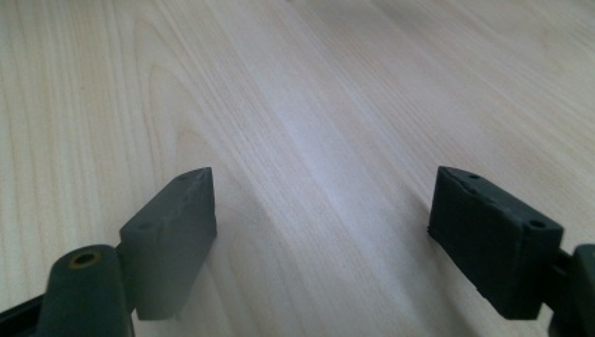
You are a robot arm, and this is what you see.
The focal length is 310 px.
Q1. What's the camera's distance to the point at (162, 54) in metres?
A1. 0.150 m

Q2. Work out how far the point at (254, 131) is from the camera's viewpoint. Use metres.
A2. 0.126 m

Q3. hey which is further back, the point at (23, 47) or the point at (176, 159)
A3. the point at (23, 47)

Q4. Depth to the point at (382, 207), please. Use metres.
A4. 0.109 m

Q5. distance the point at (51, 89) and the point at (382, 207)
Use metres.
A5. 0.155 m

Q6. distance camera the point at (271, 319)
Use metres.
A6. 0.092 m

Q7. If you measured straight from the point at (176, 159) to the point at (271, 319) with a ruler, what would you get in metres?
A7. 0.069 m

